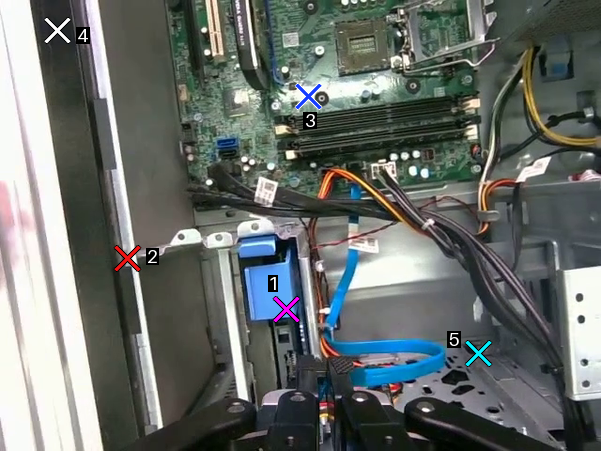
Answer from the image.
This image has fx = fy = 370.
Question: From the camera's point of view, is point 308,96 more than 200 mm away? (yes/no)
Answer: Yes

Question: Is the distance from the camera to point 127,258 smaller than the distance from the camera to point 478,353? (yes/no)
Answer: Yes

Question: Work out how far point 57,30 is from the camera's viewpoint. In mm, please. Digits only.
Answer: 160

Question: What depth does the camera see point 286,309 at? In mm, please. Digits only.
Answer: 180

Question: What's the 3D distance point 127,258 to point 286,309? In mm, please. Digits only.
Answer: 78

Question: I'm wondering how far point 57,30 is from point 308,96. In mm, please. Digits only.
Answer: 190

